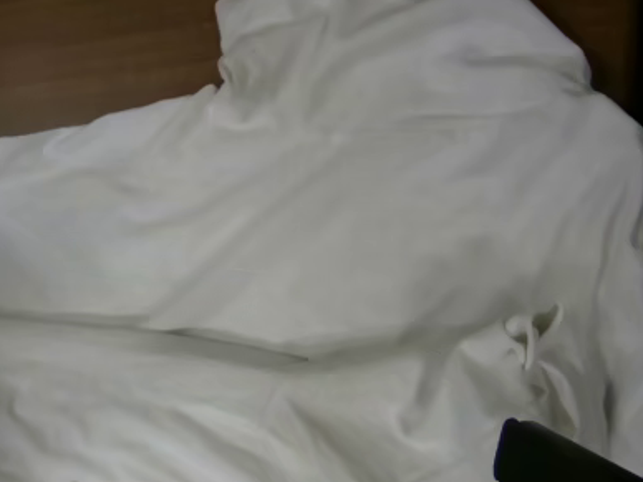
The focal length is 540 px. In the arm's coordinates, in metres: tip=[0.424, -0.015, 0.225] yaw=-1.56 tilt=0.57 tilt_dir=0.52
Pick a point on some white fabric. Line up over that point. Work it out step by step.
White fabric: at (242, 290)
Spot straight below the gripper: (370, 332)
Error right in the picture ≈ -0.079 m
Error up in the picture ≈ 0.024 m
Picture right, in the arm's axes = (cos(yaw), sin(yaw)) = (cos(-1.56), sin(-1.56)) = (0.011, -1.000)
Picture up, in the arm's axes = (-sin(yaw), cos(yaw)) = (1.000, 0.011)
Move = error right · picture right + error up · picture up = -0.079 · (0.011, -1.000) + 0.024 · (1.000, 0.011) = (0.023, 0.079) m
New position = tip + move = (0.424, -0.015) + (0.023, 0.079) = (0.447, 0.064) m
Length of the move = √(0.023² + 0.079²) = 0.082 m
Lined up before the move (within 0.02 m)? 0.082 ≥ 0.02, so no
